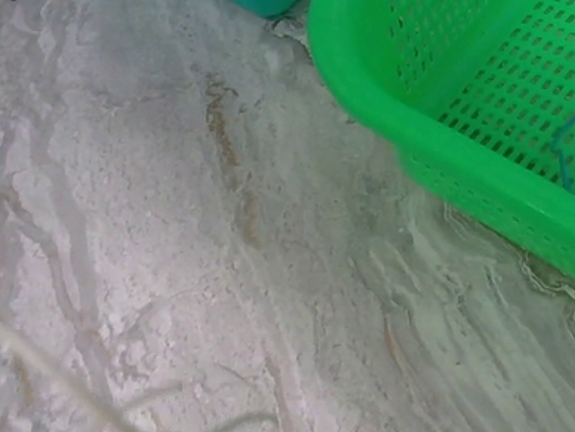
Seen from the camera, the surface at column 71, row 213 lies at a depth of 33.0 cm.
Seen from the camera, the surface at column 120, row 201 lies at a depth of 32.9 cm.
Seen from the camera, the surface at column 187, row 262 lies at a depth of 30.4 cm.
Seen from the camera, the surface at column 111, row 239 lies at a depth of 31.8 cm.
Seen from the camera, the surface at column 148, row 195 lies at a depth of 32.8 cm.
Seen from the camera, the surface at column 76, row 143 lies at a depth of 35.4 cm.
